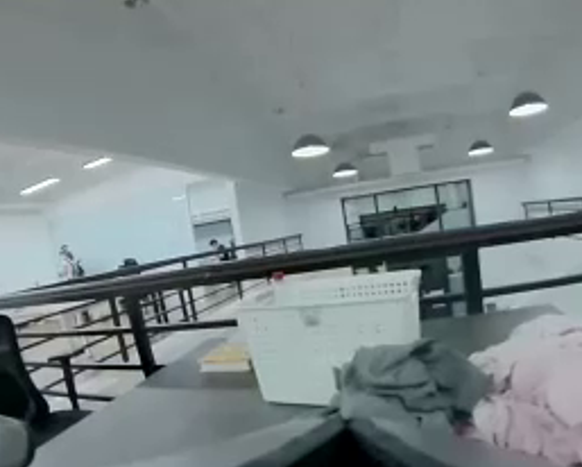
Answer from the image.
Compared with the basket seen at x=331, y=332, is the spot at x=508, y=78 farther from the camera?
Yes.

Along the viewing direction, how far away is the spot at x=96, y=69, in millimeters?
2891 millimeters.

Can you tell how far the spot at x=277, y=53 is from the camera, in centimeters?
412.7 centimeters.

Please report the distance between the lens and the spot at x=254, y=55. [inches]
162.7 inches.

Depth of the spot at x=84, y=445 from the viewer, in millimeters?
590 millimeters.

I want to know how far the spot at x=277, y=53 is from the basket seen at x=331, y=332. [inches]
169.8 inches.

